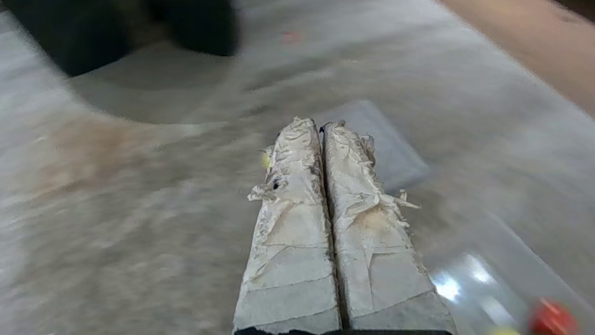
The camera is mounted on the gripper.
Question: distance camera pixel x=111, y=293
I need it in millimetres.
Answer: 776 mm

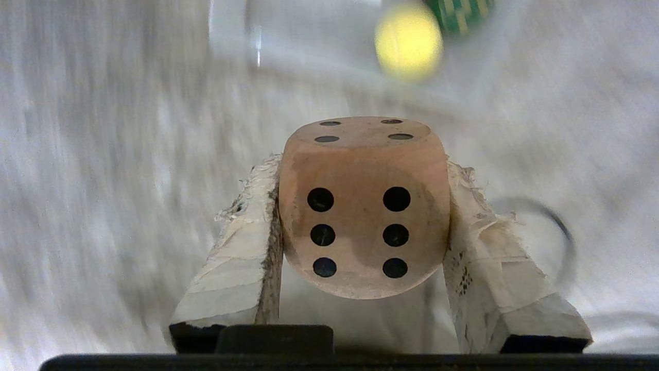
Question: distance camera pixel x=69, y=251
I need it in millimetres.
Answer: 529 mm

